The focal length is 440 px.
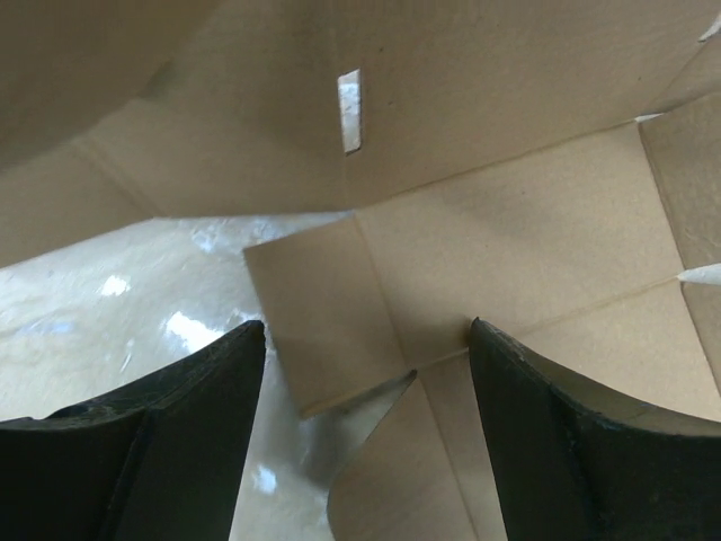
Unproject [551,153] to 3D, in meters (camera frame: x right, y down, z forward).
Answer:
(0.067, -0.045, 0.161)

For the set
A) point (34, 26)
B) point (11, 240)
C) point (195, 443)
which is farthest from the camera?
point (11, 240)

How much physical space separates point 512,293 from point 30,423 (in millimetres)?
140

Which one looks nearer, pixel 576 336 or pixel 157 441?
pixel 157 441

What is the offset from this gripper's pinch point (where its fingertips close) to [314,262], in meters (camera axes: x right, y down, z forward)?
(-0.018, -0.023, 0.012)

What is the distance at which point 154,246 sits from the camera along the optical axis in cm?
16.7

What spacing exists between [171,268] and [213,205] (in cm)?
3.3

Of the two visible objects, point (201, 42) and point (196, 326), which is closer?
point (201, 42)

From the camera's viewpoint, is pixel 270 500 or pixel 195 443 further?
pixel 270 500

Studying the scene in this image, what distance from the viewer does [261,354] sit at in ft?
0.48

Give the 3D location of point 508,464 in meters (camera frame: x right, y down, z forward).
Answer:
(0.034, 0.046, 0.109)

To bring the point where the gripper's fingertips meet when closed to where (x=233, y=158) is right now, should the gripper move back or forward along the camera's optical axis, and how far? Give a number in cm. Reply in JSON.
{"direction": "back", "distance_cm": 3.1}

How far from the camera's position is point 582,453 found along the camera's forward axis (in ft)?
0.23

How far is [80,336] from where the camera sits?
0.17 meters

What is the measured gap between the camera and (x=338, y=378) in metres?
0.16

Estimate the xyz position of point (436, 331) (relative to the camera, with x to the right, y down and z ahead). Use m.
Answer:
(0.024, 0.020, 0.160)

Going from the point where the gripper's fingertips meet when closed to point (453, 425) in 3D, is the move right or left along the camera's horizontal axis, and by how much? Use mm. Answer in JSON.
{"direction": "right", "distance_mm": 32}

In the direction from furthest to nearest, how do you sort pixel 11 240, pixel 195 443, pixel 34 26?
pixel 11 240 > pixel 195 443 > pixel 34 26

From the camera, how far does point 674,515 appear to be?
0.05m

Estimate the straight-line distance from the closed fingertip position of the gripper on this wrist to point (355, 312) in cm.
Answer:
1.3

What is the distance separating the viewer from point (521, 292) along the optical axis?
0.525ft

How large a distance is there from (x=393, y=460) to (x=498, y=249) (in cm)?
8.5

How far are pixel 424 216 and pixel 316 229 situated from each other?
40 millimetres

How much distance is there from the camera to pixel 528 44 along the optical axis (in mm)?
97

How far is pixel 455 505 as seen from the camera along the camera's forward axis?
0.16m

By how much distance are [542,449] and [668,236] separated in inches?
4.55

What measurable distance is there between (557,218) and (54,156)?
15.5 cm
